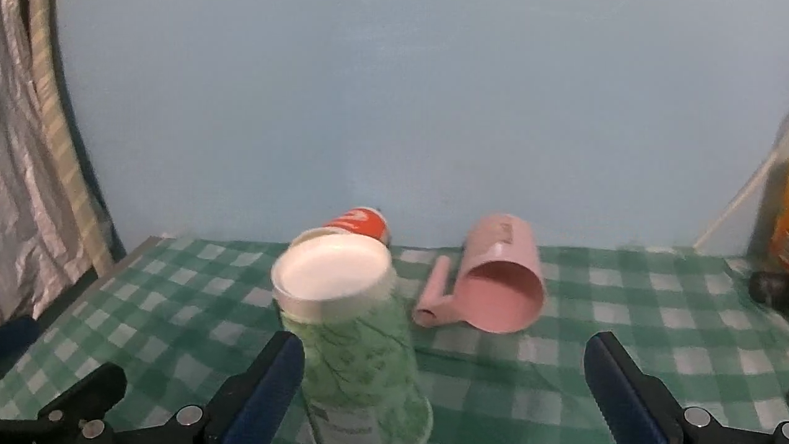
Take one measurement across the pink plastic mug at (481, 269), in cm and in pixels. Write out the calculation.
True size ~ 10.3 cm
Opposite edges: (477, 328), (486, 216)
Size in the image = sqrt((486 - 477)**2 + (328 - 216)**2) = 112 px
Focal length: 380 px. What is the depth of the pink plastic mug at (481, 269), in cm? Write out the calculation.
Distance from the camera = focal length * true size / size in the image = 380 * 10.3 / 112 = 34.9 cm
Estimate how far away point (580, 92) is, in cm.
34.3
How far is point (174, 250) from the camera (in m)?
0.448
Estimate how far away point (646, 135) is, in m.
0.352
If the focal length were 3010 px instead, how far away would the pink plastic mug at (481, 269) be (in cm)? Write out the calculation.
Distance from the camera = focal length * true size / size in the image = 3010 * 10.3 / 112 = 276.8 cm
